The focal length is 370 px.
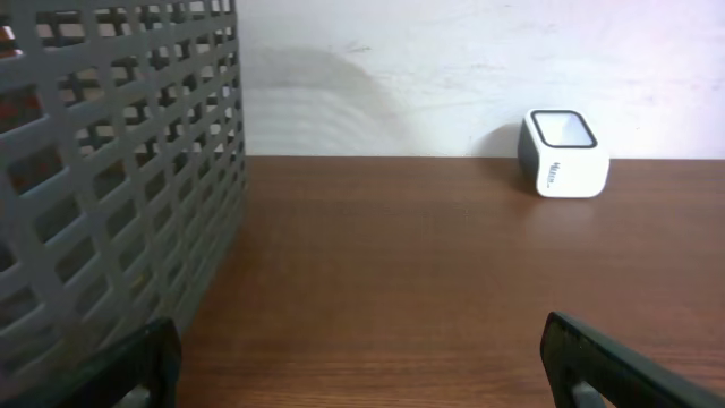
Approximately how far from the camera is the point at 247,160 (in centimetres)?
62.3

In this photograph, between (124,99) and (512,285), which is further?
(512,285)

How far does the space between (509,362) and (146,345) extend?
27.0 centimetres

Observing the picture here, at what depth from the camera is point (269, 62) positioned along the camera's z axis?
1.846 feet

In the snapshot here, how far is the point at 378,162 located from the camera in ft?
1.992

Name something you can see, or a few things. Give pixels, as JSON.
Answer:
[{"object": "tall grey mesh basket", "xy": [108, 180]}]

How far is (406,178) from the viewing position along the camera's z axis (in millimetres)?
556

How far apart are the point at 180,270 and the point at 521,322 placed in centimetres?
28.0

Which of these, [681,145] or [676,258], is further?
[681,145]

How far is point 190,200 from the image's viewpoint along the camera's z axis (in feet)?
0.901

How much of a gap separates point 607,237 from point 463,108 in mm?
280

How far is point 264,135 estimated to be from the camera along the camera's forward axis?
2.038 ft

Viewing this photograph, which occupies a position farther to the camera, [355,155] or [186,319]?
[355,155]

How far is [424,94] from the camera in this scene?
57.6 cm

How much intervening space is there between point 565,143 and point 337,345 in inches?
15.82

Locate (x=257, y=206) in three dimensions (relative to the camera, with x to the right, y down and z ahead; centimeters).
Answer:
(-14.0, 0.2, 48.6)

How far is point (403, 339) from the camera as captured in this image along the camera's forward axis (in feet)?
0.986

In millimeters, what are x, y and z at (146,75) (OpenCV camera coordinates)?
(-124, -74, 207)
